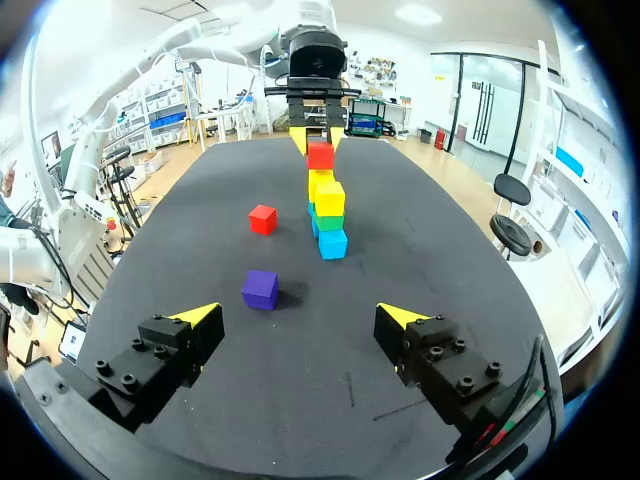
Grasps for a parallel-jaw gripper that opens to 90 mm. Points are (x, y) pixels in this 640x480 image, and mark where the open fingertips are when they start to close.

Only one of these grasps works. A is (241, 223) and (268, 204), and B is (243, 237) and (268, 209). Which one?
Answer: B

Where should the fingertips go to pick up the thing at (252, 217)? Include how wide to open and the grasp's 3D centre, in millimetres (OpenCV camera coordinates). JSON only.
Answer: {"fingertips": [[240, 235], [281, 212]], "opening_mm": 80, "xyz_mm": [-67, -14, 316]}

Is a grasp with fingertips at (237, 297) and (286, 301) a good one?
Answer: Yes

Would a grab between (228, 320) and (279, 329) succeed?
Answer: No

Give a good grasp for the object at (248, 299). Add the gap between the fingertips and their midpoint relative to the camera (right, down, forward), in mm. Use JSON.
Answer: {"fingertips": [[240, 290], [286, 299]], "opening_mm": 53, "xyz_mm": [-47, 68, 219]}

